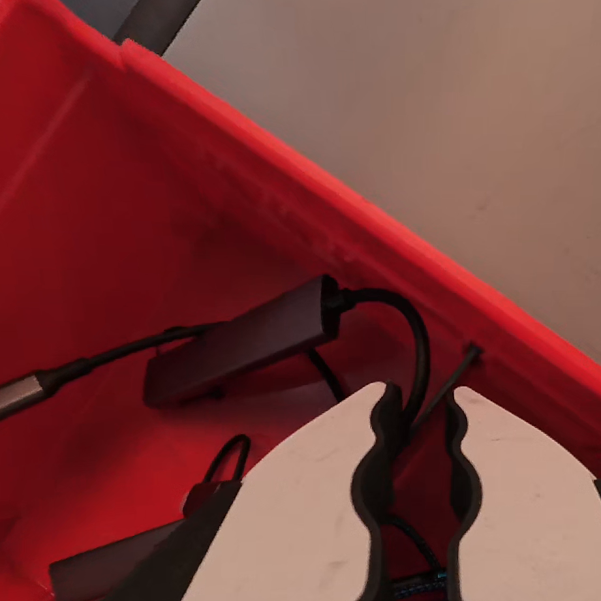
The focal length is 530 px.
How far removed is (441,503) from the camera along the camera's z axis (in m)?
0.196

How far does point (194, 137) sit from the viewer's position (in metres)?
0.171

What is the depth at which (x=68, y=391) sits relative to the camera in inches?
9.58

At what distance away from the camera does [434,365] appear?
0.195 m

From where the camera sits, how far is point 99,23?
30.2 cm

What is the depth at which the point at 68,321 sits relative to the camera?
0.745ft

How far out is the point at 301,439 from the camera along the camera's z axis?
0.344 feet

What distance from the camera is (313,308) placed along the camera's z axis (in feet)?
0.568
